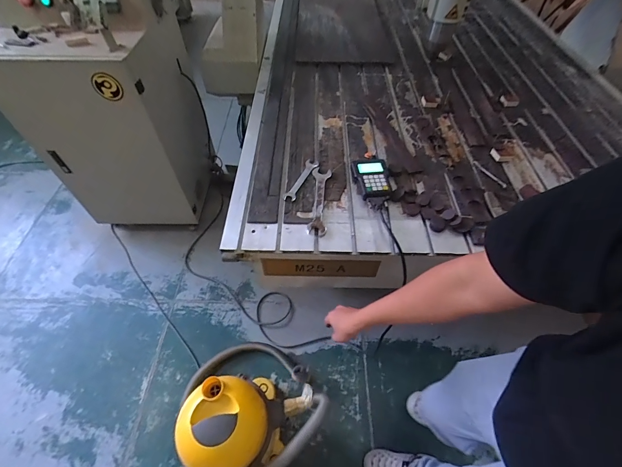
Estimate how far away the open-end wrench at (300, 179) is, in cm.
95.7
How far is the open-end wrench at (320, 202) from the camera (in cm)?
90.6
